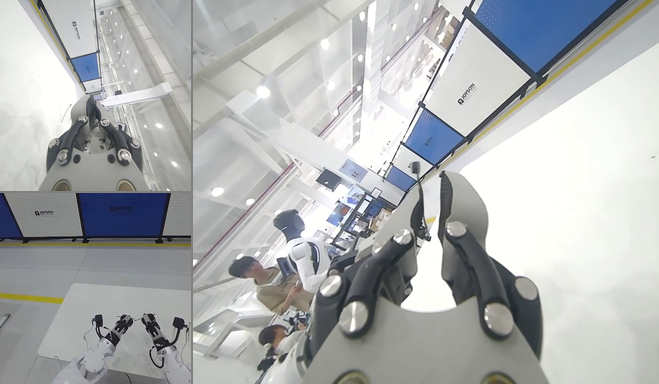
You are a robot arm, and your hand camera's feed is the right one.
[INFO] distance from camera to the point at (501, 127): 2203 millimeters
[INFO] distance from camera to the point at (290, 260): 1560 millimeters
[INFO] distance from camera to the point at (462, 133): 2946 millimeters
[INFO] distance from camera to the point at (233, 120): 3561 millimeters
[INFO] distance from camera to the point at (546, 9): 1554 millimeters
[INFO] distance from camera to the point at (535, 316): 60 millimeters
